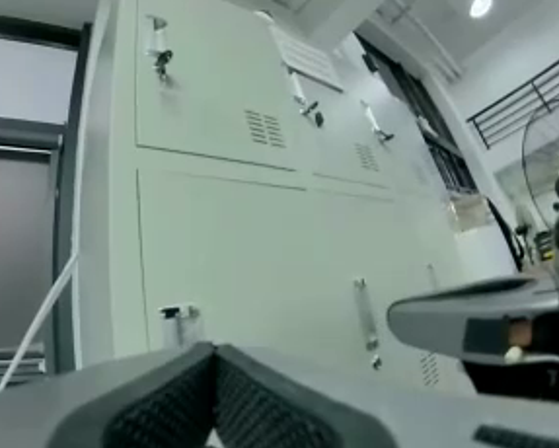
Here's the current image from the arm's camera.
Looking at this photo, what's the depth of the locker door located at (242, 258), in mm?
Approximately 337 millimetres.
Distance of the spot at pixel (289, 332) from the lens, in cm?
The camera is 34.3 centimetres from the spot at pixel (289, 332).
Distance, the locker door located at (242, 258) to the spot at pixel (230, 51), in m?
approx 0.381 metres
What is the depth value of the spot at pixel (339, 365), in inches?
14.9 inches from the camera.
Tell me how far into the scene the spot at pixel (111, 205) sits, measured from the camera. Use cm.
Around 25.5 centimetres.
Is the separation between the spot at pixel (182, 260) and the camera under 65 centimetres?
Yes
